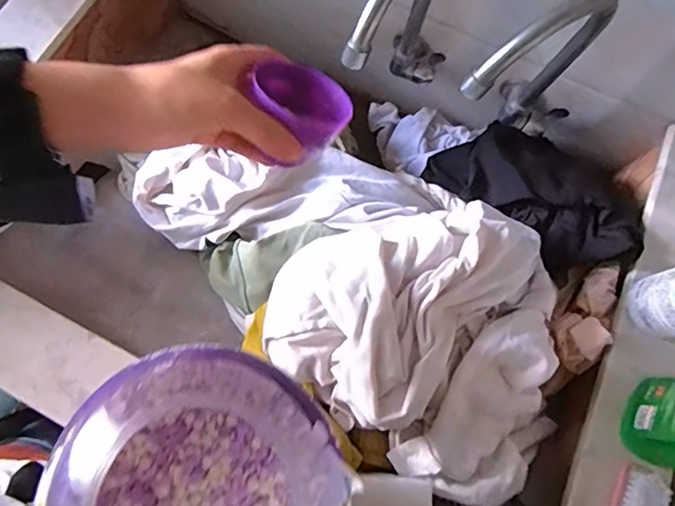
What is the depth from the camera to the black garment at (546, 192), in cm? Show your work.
Opposite edges: (467, 141), (632, 267)
Real span parallel to the image plane ≈ 23.4 cm
Span in pixels = sqrt((632 - 467)^2 + (267 - 141)^2) = 208 px
Focal length ≈ 520 px
Distance = focal length * real span / span in pixels = 520 * 23.4 / 208 = 58.5 cm
